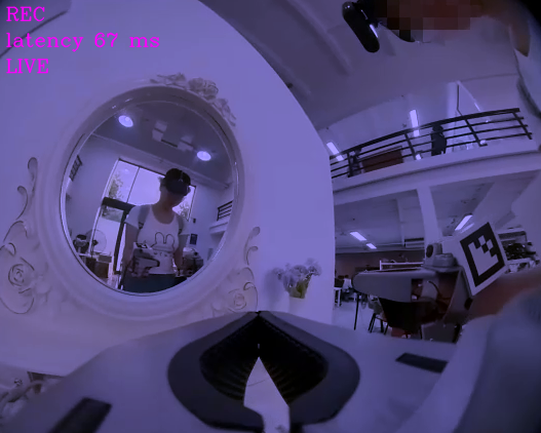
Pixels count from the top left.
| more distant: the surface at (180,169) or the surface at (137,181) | surface at (180,169) |
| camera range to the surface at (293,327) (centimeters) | 7 |
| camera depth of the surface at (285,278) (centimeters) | 48 |
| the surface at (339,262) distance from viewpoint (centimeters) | 593 |
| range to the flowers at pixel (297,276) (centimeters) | 45 |
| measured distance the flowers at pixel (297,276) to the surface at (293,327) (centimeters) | 40 |
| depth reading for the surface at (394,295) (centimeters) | 14 |
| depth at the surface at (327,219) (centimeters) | 101 |
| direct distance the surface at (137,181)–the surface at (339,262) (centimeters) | 674 |
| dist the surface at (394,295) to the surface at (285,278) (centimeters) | 38 |
